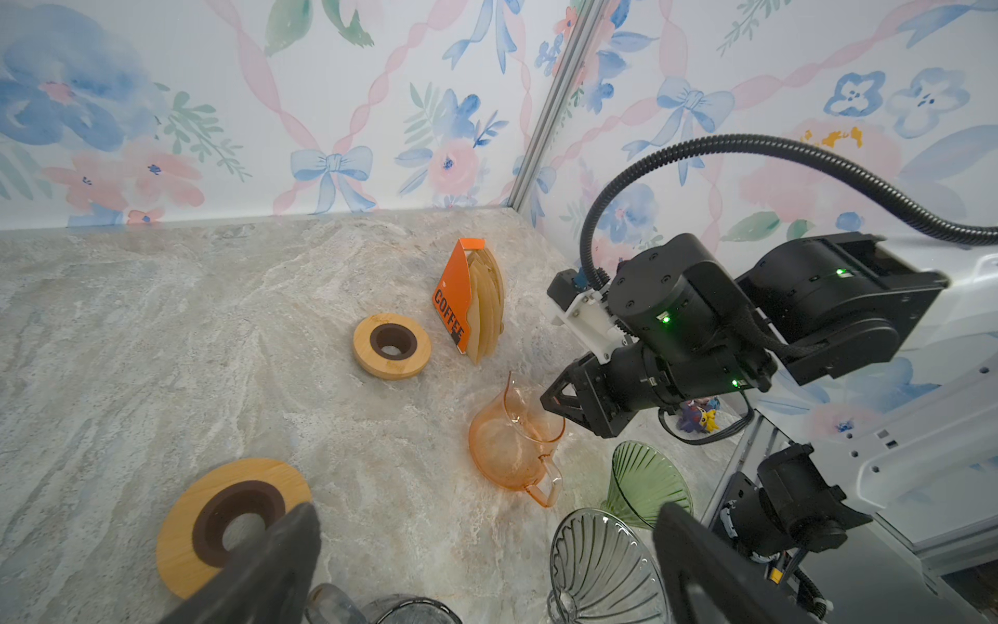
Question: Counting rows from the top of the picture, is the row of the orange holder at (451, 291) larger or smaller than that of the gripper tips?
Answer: The row number is smaller for the orange holder at (451, 291).

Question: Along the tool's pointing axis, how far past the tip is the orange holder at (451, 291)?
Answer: About 43.1 cm.

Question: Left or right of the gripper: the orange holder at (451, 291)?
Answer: Left for the orange holder at (451, 291).

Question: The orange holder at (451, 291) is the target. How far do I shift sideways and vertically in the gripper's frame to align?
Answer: Move the gripper 5.3 cm left and 11.5 cm down.

